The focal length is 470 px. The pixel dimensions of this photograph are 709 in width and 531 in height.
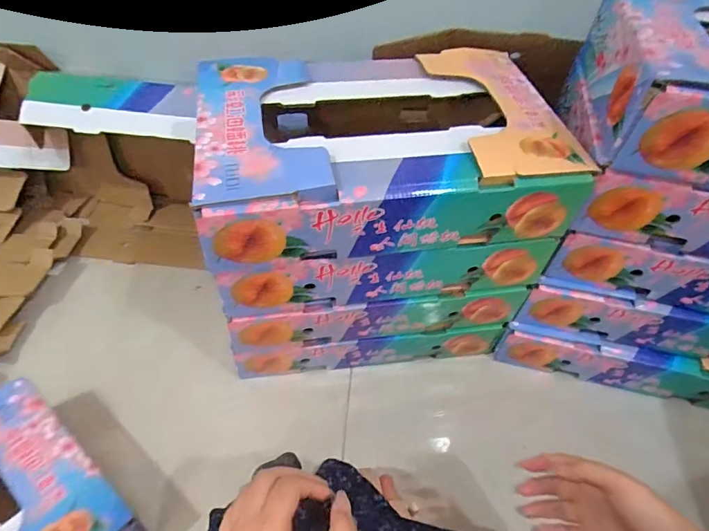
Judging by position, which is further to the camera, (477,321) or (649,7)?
(477,321)

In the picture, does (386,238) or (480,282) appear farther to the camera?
(480,282)

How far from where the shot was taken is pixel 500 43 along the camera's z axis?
2.047 ft

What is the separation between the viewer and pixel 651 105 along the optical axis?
0.41m

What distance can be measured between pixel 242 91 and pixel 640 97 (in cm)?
39.4

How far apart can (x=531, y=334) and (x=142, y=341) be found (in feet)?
1.93

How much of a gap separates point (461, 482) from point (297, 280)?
37.2 cm

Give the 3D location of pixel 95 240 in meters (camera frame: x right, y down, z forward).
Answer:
(-0.481, -0.047, 0.868)

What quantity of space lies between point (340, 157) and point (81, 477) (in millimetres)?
445

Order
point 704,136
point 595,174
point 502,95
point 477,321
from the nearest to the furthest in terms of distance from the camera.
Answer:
1. point 704,136
2. point 595,174
3. point 502,95
4. point 477,321

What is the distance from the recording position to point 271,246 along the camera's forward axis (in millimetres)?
460

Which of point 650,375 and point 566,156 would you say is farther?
point 650,375

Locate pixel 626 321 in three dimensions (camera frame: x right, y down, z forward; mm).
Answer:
(374, 78, 647)

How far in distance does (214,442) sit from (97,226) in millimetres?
506

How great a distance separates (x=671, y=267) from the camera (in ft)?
1.85

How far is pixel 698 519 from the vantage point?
0.60m

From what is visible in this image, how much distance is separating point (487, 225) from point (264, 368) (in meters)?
0.37

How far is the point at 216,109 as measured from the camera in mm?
492

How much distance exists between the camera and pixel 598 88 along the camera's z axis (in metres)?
0.53

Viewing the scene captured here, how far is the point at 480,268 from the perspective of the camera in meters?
0.58

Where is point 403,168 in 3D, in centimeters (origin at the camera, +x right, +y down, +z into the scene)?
(4.8, -9.5, 45.9)

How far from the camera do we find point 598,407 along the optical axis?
0.73 metres

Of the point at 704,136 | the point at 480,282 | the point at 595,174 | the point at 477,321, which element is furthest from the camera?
the point at 477,321
